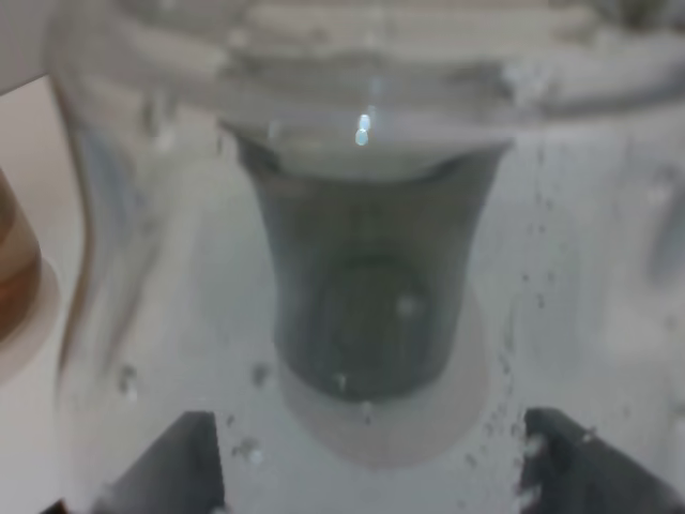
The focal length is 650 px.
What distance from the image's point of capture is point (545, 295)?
23.1cm

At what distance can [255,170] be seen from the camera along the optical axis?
26.7cm

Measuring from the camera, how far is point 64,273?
0.237 metres

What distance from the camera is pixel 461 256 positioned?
239 millimetres

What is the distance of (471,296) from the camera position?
0.750 ft

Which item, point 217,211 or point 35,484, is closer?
point 35,484

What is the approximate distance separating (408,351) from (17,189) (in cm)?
17.4

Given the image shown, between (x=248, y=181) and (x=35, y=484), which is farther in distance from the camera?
(x=248, y=181)

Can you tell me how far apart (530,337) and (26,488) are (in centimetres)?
15.9

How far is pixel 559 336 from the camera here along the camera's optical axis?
22.0 centimetres

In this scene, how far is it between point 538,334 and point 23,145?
0.229 meters

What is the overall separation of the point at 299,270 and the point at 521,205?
0.091 meters

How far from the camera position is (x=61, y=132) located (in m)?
0.295

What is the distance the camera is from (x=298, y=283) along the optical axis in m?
0.232

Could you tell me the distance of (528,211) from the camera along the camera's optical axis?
0.253 meters

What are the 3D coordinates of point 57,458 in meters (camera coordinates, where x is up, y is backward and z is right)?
(-0.059, -0.189, -0.082)

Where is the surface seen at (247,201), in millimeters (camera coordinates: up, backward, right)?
(20, -258, -37)

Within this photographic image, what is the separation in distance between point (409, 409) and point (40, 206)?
168 mm

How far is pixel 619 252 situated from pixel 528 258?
35 mm

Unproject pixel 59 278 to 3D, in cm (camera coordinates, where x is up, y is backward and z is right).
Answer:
(-0.9, -23.5, -10.1)
